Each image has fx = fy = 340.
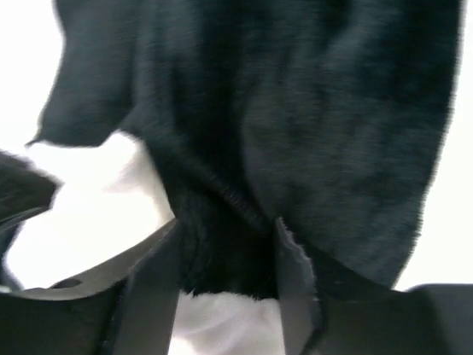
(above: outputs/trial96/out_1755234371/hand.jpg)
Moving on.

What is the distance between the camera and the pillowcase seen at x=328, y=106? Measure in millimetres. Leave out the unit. 118
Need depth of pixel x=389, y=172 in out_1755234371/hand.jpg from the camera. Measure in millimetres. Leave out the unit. 116
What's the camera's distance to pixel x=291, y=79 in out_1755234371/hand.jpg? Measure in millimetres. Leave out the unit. 121
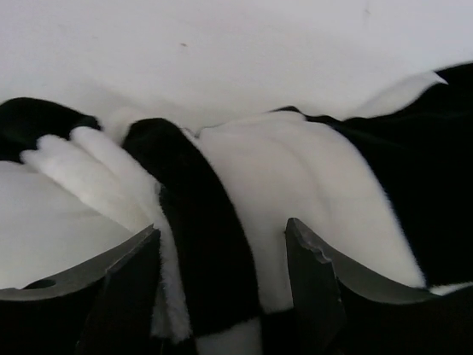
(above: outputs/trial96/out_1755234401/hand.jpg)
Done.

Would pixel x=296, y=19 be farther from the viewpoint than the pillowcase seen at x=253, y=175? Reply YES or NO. YES
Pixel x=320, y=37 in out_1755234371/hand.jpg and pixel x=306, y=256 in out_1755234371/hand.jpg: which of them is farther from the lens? pixel x=320, y=37 in out_1755234371/hand.jpg
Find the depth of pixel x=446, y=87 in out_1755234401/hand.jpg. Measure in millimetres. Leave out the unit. 280
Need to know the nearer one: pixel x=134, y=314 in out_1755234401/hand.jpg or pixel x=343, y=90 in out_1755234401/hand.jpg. pixel x=134, y=314 in out_1755234401/hand.jpg
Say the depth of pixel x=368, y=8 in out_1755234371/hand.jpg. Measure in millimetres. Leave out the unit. 114
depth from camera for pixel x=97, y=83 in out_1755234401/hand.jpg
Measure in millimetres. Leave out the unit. 323
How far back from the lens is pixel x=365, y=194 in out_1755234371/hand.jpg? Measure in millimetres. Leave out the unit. 119
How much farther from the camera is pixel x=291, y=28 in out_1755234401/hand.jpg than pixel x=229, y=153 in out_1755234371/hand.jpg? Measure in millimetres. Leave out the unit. 184
